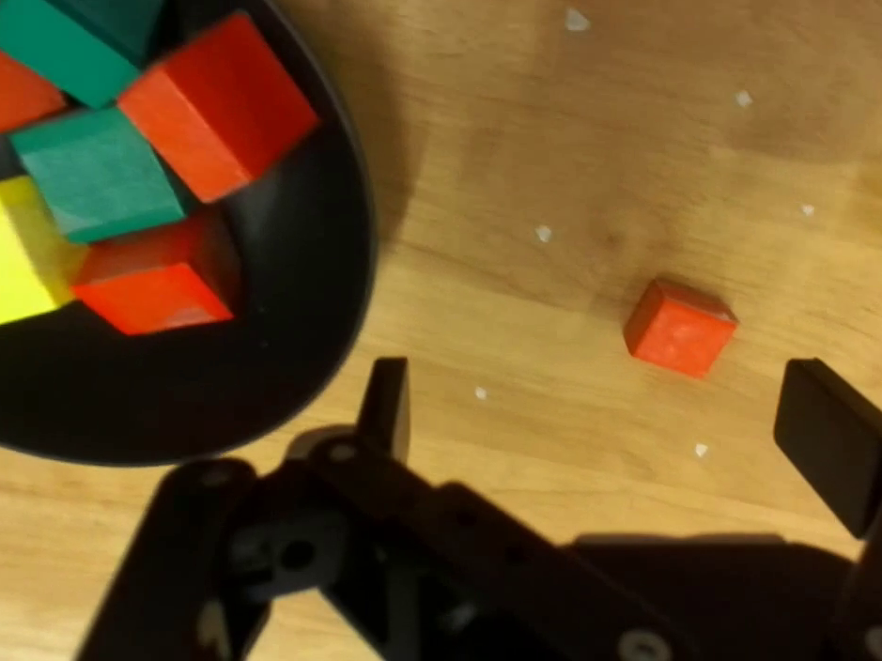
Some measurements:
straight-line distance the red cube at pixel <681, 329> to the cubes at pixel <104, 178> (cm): 20
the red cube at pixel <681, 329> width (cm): 4
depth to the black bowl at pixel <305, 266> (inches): 9
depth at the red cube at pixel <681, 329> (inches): 10
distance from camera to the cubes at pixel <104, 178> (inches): 8
